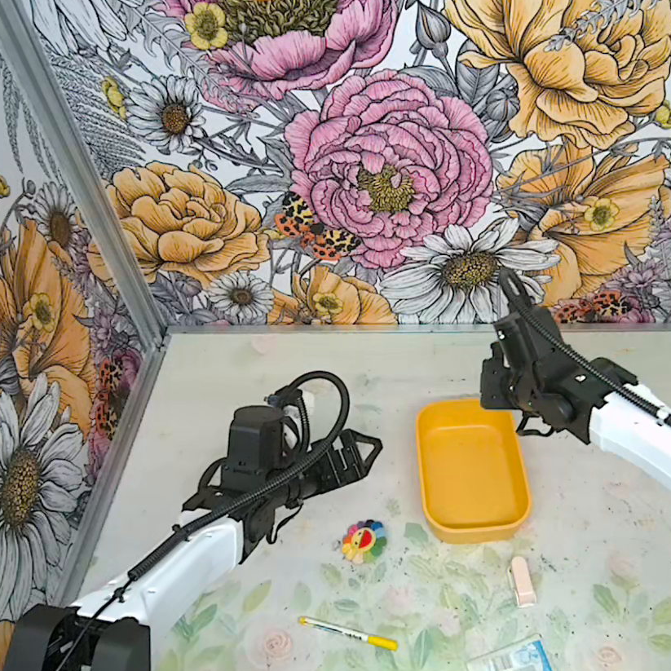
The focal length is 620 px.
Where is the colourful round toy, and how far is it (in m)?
(364, 542), 0.929 m
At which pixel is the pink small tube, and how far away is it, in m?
(522, 580), 0.881 m
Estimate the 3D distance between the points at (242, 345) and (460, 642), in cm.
70.7
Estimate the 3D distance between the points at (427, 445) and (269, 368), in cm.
35.3
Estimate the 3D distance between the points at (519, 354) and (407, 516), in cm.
40.1
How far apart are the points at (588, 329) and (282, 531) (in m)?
0.791
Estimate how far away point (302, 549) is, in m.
0.942
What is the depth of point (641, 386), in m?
0.615
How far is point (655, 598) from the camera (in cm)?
89.1
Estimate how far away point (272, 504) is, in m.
0.684
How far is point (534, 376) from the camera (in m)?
0.688
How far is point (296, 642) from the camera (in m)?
0.856
